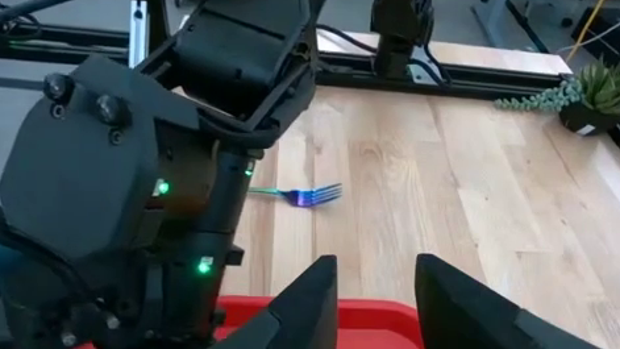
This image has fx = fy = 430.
Estimate the distance from the camera to the surface at 520,262.
Around 46.5 cm
Estimate the distance from the camera to the surface at 62,293.
Around 19.3 cm
Estimate the distance from the camera to the surface at 190,239.
Around 21.0 cm
Estimate the distance from the camera to the surface at 608,216.
Around 52.8 cm
Estimate the distance from the camera to the surface at 167,253.
Around 20.8 cm
